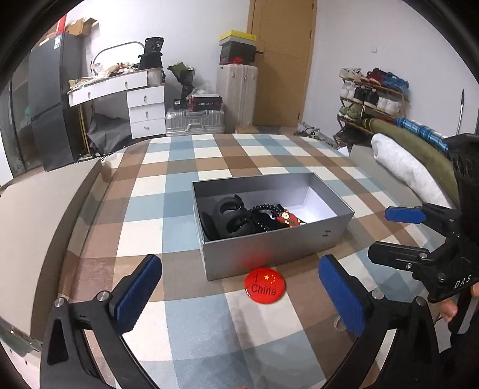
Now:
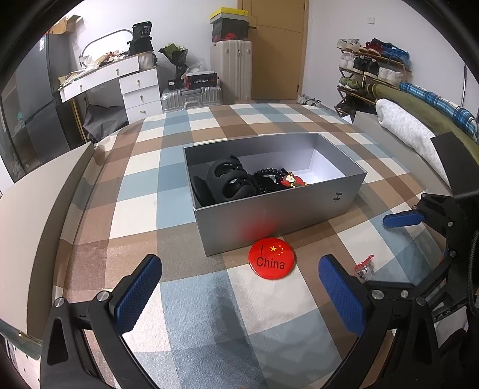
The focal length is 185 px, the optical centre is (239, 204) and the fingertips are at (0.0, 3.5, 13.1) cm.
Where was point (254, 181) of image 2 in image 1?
[253, 218]
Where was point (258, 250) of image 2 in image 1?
[253, 278]
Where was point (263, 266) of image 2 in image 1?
[257, 291]
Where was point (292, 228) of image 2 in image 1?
[285, 259]
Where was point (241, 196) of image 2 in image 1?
[242, 233]
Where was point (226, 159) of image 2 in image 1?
[230, 198]
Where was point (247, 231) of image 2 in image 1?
[245, 261]
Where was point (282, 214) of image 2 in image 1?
[276, 249]
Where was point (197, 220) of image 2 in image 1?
[204, 251]
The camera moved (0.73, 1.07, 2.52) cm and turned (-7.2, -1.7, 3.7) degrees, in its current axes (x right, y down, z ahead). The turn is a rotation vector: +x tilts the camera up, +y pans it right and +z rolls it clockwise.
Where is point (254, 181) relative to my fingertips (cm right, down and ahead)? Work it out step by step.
Same point in image 1: (253, 218)
Lens distortion: small
Corrected for the turn = (253, 218) rotated by (7.2, 1.7, -3.7) degrees = (259, 194)
Parallax in y = 194 − 181 = 13 px
Pixels from centre = 194 − 204 = -10 px
Depth = (focal length × move down − pixels from centre × move ahead) / parallax = (185 × 1.07 − (-10) × 2.52) / 13 = (197.95 − (-25.2)) / 13 = 223.15 / 13 = 17.2 cm
Right of the camera = (x − centre x) × depth / focal length = (254 − 239) × 17.2 / 185 = 1.4 cm
Down from the camera = (y − centre y) × depth / focal length = (181 − 204) × 17.2 / 185 = -2.1 cm
From the fingertips = (right, down, depth) − fingertips = (1.4, -2.1, 17.2) − (0.0, 3.5, 13.1) = (1.4, -5.6, 4.1) cm
Is that point where the fingertips would close? no
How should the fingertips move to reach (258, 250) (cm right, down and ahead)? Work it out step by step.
Same point in image 1: (253, 278)
Lens distortion: small
Corrected for the turn = (253, 278) rotated by (7.2, 1.7, -3.7) degrees = (262, 251)
Parallax in x = 262 − 258 = 4 px, too small to triangulate
Estimated depth ≈ 16.9 cm
Right of the camera = (x − centre x) × depth / focal length = (258 − 239) × 16.9 / 185 = 1.7 cm
Down from the camera = (y − centre y) × depth / focal length = (250 − 204) × 16.9 / 185 = 4.2 cm
From the fingertips = (right, down, depth) − fingertips = (1.7, 4.2, 16.9) − (0.0, 3.5, 13.1) = (1.7, 0.7, 3.8) cm
Is that point where the fingertips would close? no
